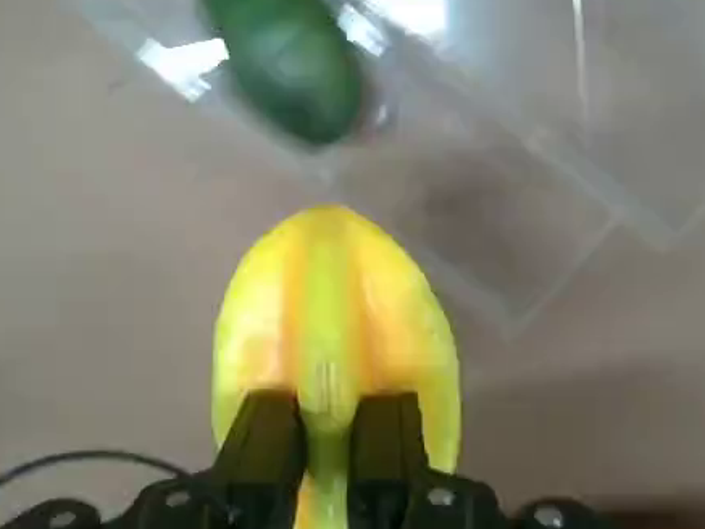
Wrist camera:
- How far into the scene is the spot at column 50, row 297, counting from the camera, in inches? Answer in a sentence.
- The distance between the lens and the spot at column 50, row 297 is 14.9 inches.
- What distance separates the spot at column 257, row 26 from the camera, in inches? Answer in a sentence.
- The spot at column 257, row 26 lies at roughly 9.5 inches from the camera.
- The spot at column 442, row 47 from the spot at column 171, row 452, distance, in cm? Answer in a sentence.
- The 3D distance between the spot at column 442, row 47 and the spot at column 171, row 452 comes to 29.3 centimetres.
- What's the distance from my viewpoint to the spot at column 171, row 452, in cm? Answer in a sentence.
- The spot at column 171, row 452 is at a depth of 40.1 centimetres.
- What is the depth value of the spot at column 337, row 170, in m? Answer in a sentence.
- Measured from the camera, the spot at column 337, row 170 is 0.340 metres away.
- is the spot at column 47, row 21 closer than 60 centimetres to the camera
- Yes
